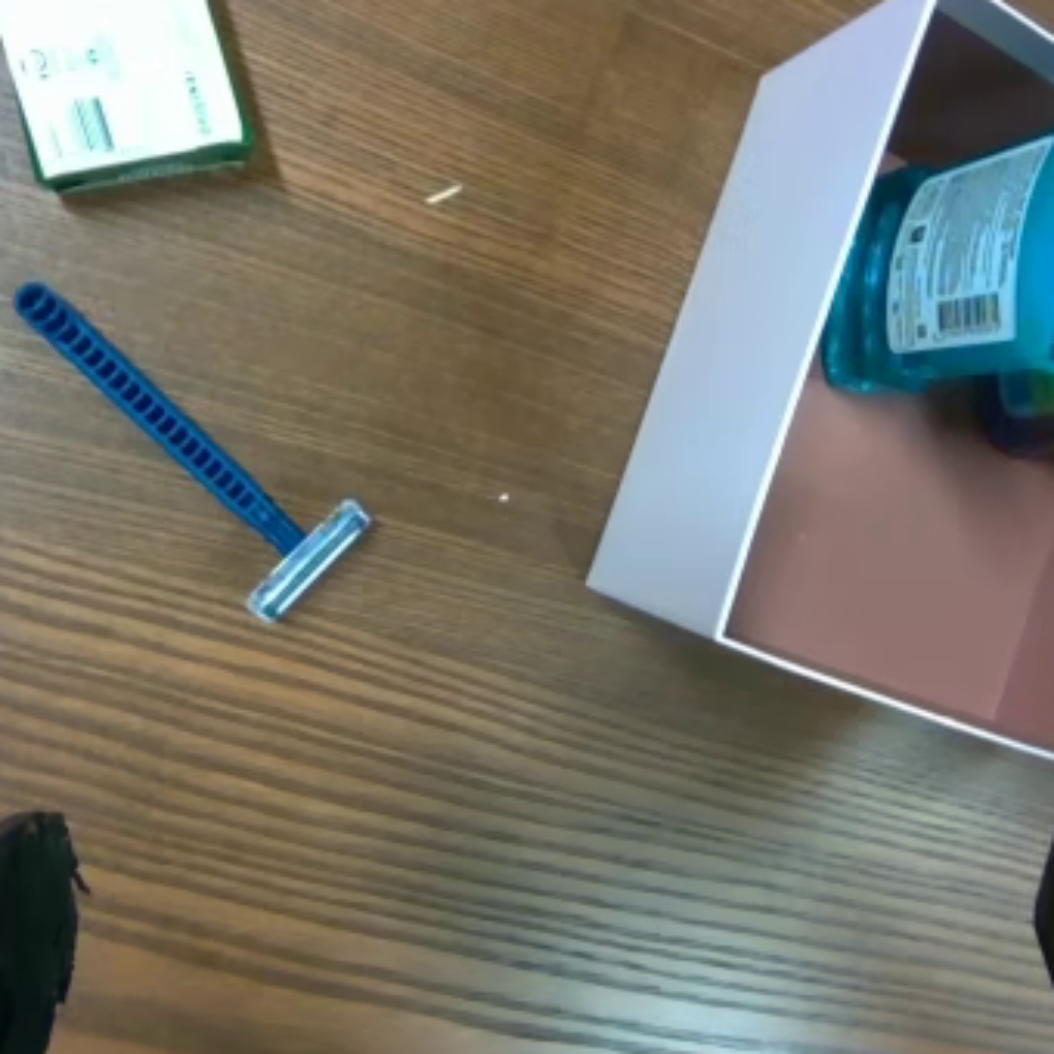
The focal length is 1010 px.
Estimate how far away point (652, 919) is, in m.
0.36
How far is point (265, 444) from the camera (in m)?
0.30
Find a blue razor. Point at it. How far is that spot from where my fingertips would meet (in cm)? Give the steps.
Where the fingertips would meet: pixel (552, 865), depth ~ 9.5 cm
Blue razor: pixel (308, 553), depth ~ 30.0 cm
Ahead = object depth - fingertip depth = 30.0 - 9.5 = 20.5 cm
Right of the fingertips ~ -7.5 cm
Down from the fingertips ~ -2.0 cm
Total distance = sqrt(ahead**2 + right**2 + down**2) = sqrt(20.5**2 + (-7.5)**2 + (-2.0)**2) = 21.9 cm
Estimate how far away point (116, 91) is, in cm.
26.1
